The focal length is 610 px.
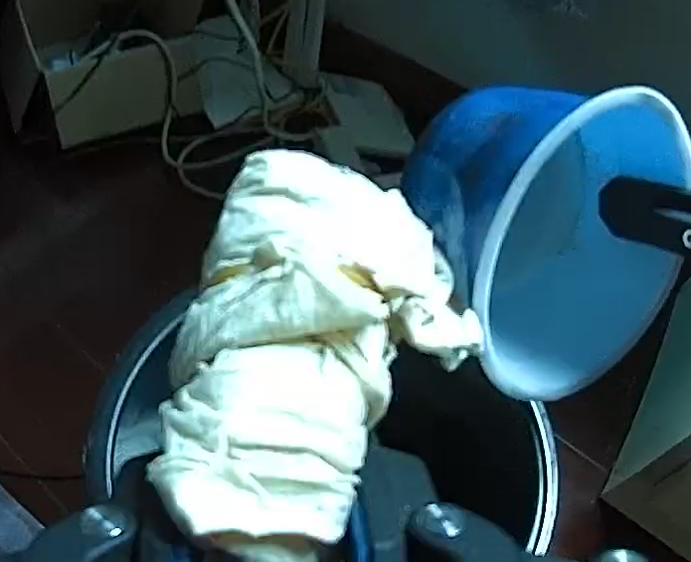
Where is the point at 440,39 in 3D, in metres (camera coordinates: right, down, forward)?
(0.134, -0.319, 0.764)

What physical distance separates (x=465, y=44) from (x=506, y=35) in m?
0.060

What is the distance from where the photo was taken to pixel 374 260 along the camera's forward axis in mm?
107

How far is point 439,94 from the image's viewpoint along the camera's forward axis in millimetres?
807

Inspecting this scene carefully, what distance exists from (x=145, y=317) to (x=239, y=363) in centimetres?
52.8

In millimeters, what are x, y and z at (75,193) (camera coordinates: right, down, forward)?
(-317, -102, 662)

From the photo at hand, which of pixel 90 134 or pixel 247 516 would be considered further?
pixel 90 134

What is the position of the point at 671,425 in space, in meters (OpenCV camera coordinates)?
(0.306, 0.135, 0.498)

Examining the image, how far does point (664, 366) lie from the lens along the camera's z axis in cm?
62.4

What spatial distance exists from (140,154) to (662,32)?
2.131 ft

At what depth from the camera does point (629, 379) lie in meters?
0.650

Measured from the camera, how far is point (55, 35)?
0.791 meters

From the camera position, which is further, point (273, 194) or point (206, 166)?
point (206, 166)

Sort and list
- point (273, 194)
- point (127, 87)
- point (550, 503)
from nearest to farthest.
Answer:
point (273, 194) < point (550, 503) < point (127, 87)

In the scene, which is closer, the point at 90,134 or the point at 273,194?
the point at 273,194

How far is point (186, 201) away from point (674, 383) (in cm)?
57.8

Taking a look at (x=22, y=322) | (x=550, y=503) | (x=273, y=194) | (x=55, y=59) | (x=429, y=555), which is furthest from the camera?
(x=55, y=59)

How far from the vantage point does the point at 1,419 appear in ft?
1.608

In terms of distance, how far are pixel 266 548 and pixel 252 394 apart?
2.3cm

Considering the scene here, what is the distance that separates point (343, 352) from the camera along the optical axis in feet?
0.322

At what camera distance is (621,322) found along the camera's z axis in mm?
174

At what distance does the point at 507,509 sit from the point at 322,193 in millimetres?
276

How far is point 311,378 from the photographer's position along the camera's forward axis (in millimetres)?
93
